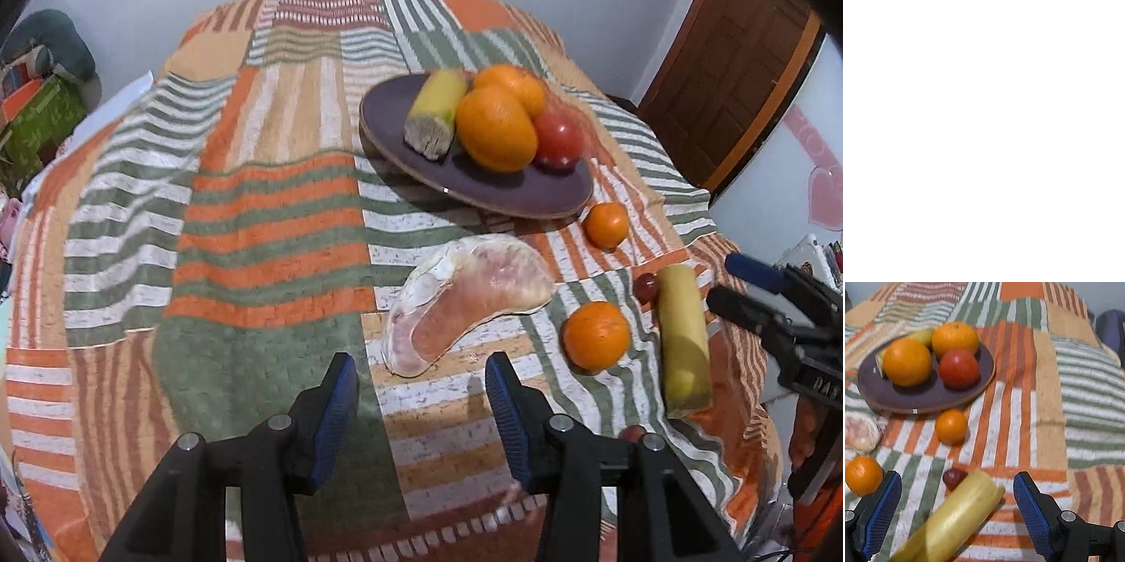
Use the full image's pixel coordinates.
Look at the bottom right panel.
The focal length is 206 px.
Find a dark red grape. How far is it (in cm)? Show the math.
Pixel: (953, 478)
Endpoints: (945, 485), (960, 468)
Span in pixels = √((960 - 945)² + (485 - 468)²) = 23 px
Physical span ≈ 2.0 cm
Depth = focal length × physical span / span in pixels = 206 × 2.0 / 23 = 17.9 cm
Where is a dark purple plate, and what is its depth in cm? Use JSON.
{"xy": [926, 399], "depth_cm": 24.4}
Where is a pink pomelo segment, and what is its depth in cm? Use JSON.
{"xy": [846, 434], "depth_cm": 20.9}
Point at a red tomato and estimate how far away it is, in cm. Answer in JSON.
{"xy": [959, 368], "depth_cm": 22.9}
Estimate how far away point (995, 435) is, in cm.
21.2
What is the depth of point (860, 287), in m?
1.193
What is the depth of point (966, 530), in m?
0.134
